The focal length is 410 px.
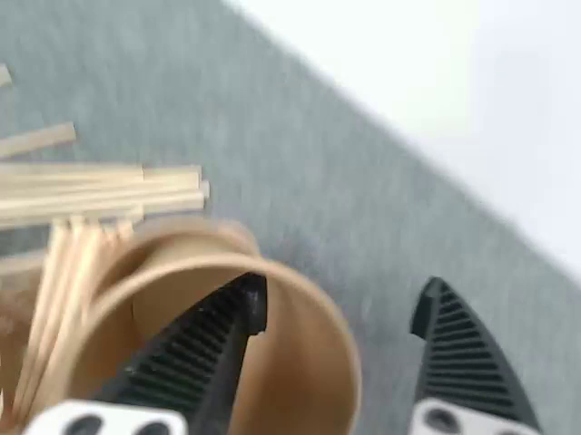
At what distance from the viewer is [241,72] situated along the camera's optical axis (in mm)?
450

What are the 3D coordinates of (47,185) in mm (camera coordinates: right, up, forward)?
(-193, 23, 334)

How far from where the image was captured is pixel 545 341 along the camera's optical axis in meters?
0.45

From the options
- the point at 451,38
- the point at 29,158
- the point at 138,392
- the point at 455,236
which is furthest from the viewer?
the point at 455,236

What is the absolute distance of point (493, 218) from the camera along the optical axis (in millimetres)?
490

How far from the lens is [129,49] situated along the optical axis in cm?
41.1

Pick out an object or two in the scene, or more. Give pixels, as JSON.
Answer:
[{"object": "paper cup", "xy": [309, 362]}]

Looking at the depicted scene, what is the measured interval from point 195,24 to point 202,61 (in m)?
0.05

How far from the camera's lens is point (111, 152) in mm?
365

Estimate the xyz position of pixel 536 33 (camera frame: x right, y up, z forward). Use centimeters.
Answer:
(21.6, 15.6, 35.7)

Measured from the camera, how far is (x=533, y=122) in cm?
41.5

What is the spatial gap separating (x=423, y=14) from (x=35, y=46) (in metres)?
0.36

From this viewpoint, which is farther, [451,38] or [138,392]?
[451,38]

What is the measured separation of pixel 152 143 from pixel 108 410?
33.9cm

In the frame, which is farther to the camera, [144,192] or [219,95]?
[219,95]

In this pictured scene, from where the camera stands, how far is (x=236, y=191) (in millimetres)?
396

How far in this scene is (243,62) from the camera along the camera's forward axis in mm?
456

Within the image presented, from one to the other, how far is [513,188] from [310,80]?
0.873 ft
